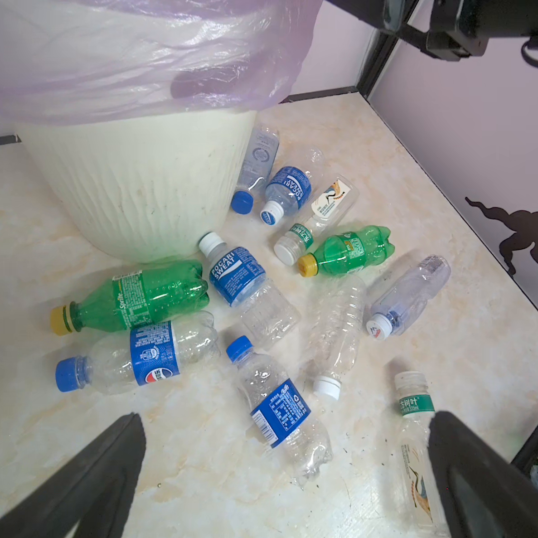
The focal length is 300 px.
I'd like to know the width of the large green bottle at x=138, y=299. (in centimeters) Answer: 5.5 cm
Please report the distance between the lens and the blue cap at x=240, y=344. (in centimeters) Answer: 36.2 cm
